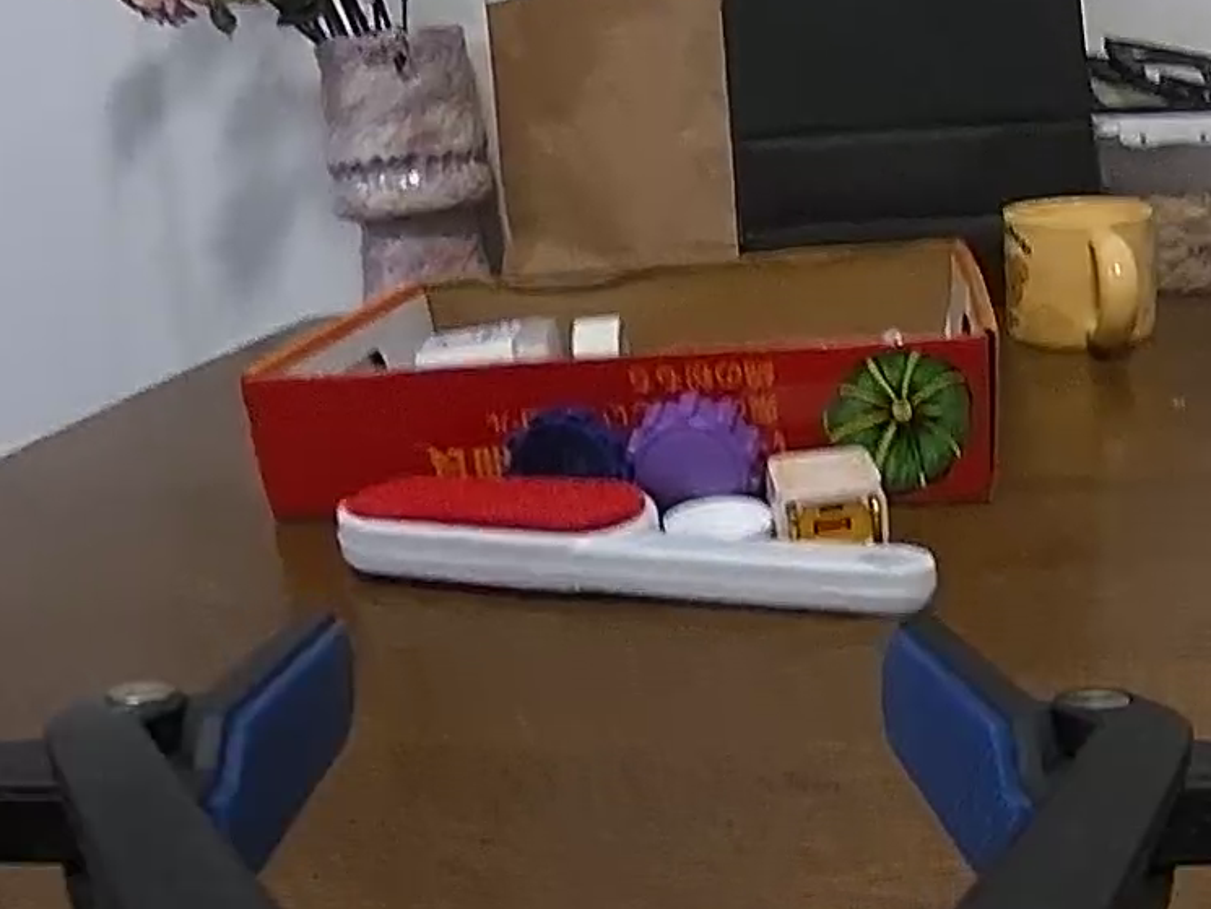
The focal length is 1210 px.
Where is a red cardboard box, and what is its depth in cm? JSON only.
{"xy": [325, 408], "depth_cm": 51.9}
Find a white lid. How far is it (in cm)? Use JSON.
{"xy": [1128, 129], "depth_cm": 75.9}
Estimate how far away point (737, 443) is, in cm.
46.3
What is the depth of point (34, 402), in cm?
127.4
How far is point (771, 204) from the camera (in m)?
0.85
